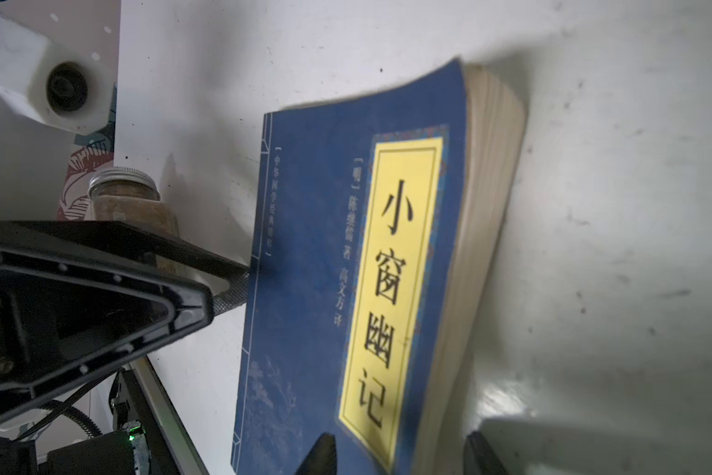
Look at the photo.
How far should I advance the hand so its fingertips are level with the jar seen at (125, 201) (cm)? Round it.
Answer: The jar seen at (125, 201): 17 cm.
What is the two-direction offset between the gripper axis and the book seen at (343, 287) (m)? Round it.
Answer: Shift 0.02 m left and 0.03 m up.
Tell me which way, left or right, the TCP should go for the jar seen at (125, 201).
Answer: Looks like left.
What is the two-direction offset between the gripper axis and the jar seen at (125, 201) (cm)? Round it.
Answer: It's 20 cm left and 3 cm up in the gripper's frame.
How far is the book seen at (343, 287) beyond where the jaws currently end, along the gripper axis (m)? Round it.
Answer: Around 0.04 m forward.
